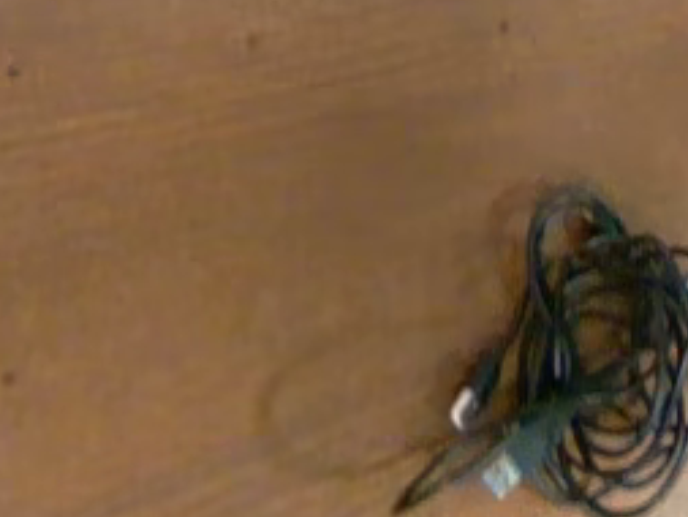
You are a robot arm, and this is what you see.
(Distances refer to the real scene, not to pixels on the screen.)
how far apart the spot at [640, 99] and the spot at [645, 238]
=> around 7.8 cm
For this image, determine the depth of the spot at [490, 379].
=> around 37.5 cm
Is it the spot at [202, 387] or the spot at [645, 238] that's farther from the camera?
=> the spot at [645, 238]
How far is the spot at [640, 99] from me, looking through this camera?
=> around 43.6 cm
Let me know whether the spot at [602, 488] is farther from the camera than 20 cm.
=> yes
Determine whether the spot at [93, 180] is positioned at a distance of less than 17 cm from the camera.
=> no
